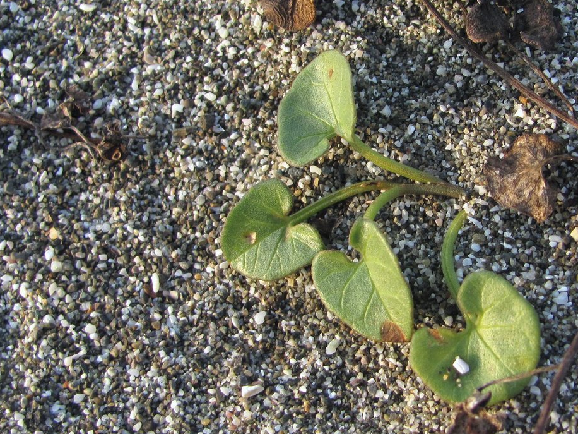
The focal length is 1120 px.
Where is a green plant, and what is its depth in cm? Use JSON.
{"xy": [378, 266], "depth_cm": 25.1}
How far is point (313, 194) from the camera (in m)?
0.27
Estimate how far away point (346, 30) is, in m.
0.28
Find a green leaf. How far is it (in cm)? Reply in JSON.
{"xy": [480, 342], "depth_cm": 24.9}
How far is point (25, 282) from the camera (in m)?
0.28
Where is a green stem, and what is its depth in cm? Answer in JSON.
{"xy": [337, 199], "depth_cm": 26.8}
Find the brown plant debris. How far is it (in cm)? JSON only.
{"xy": [524, 176], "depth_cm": 25.9}
